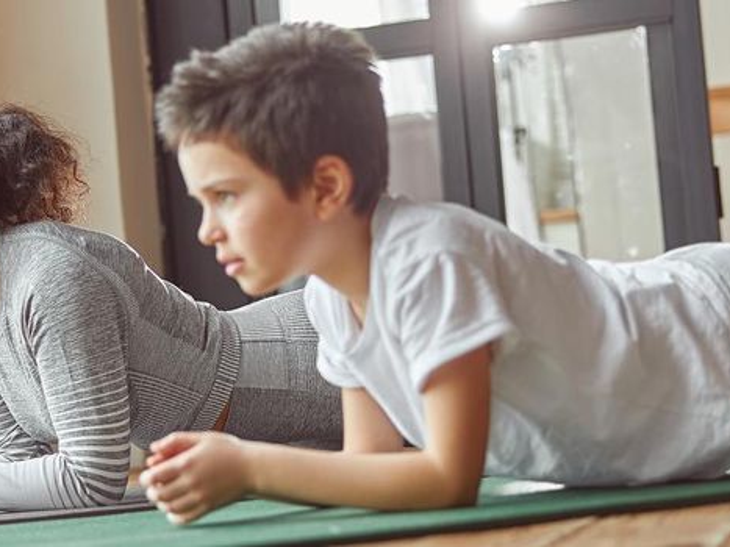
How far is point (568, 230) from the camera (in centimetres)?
399

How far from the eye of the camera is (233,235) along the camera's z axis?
1.44 m

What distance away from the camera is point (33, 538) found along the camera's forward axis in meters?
1.67

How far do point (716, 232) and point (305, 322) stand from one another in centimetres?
164

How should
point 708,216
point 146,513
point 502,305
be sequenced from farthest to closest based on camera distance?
point 708,216
point 146,513
point 502,305

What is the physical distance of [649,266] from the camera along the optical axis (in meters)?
1.76

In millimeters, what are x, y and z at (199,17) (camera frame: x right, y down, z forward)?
(-368, -568, 4065)

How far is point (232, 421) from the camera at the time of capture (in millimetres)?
2311

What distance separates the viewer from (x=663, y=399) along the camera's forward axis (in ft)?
5.31

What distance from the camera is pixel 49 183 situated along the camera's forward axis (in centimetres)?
214

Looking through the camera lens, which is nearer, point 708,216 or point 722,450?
point 722,450

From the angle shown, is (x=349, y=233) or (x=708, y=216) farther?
(x=708, y=216)

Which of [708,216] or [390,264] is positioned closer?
[390,264]

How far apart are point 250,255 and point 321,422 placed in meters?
0.95

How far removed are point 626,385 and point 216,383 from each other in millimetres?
763

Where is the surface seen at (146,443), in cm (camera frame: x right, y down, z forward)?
(-26, 20, 216)

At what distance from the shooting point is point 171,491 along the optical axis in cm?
140

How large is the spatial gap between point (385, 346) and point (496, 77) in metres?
2.47

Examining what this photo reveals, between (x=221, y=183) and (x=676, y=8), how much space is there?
2517 millimetres

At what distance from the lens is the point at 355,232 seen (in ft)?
4.93

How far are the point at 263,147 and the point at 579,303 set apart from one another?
344mm

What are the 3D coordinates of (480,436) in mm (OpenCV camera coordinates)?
(91, 129, 1456)

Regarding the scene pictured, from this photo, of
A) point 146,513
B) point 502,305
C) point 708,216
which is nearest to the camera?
point 502,305
